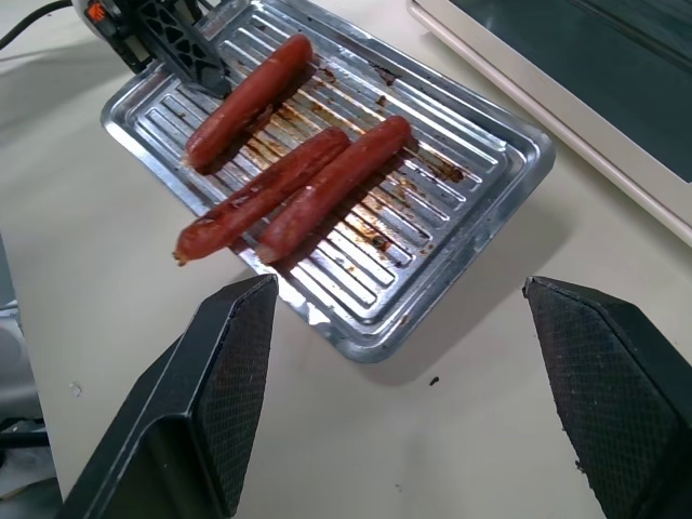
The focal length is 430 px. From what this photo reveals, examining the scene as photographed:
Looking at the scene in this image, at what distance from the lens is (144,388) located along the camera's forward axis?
2.37 inches

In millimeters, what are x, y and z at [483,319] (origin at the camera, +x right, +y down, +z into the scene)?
(72, 30, 215)

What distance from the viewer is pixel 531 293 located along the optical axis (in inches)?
3.91

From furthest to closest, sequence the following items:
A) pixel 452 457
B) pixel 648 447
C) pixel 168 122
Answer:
pixel 168 122
pixel 452 457
pixel 648 447

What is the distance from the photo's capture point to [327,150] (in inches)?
8.89

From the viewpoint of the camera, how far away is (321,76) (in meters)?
0.264

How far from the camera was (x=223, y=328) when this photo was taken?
69 millimetres

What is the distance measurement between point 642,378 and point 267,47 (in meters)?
0.279

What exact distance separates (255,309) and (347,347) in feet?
0.396

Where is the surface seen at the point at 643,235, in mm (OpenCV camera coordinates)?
(163, -13, 227)

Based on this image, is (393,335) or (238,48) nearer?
(393,335)

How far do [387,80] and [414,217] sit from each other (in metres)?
0.092

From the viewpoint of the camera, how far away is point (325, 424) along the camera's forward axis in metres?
0.189

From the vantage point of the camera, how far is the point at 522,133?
0.213m

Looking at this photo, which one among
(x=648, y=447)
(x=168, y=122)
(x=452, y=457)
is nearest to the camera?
(x=648, y=447)

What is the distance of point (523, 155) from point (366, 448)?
16.2cm

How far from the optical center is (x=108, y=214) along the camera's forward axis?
0.262 m

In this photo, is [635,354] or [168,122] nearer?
[635,354]

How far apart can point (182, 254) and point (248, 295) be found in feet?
0.463

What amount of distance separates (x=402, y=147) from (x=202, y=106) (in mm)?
130

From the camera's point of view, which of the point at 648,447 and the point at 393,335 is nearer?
the point at 648,447

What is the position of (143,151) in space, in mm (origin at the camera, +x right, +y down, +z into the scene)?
(-119, -65, 257)

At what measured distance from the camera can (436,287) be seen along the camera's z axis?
0.202m
